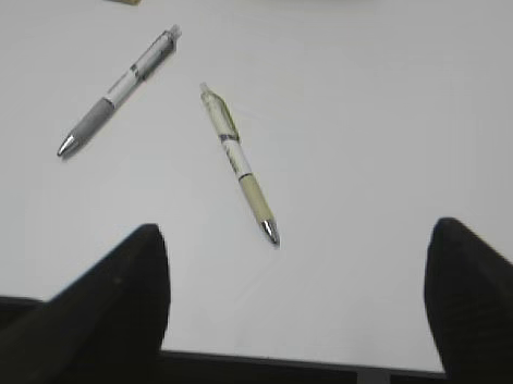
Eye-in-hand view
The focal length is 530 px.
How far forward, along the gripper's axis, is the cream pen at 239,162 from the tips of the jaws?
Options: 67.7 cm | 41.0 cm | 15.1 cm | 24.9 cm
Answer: 24.9 cm
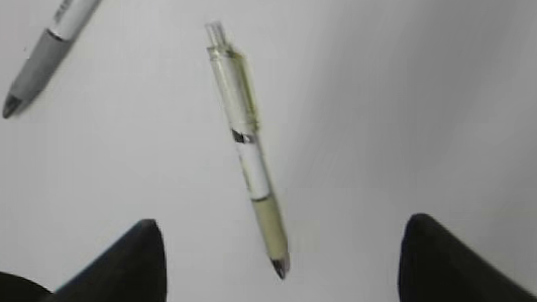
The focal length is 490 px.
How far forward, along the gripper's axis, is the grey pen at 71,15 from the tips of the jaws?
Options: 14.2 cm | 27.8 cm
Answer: 14.2 cm
